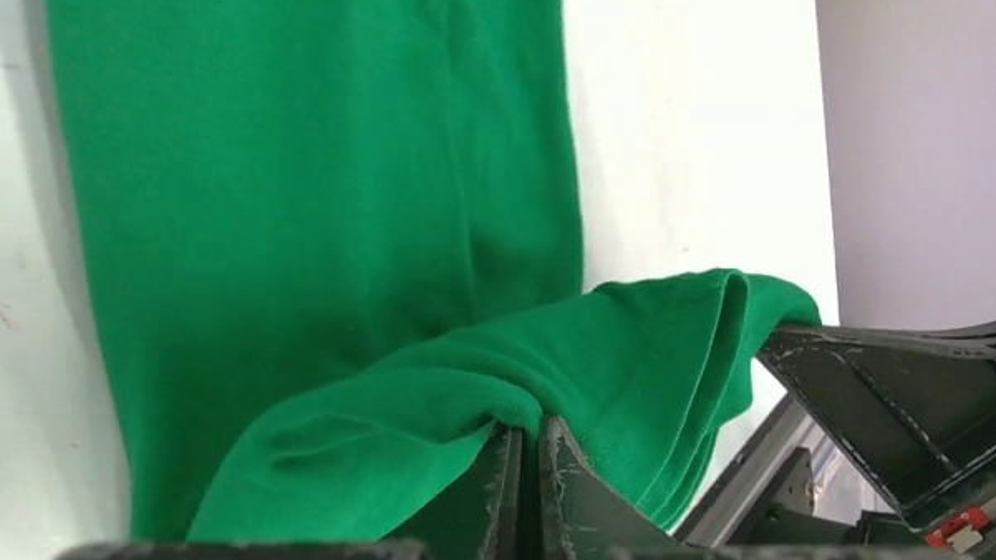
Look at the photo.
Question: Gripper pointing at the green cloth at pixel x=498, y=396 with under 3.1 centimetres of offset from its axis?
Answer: yes

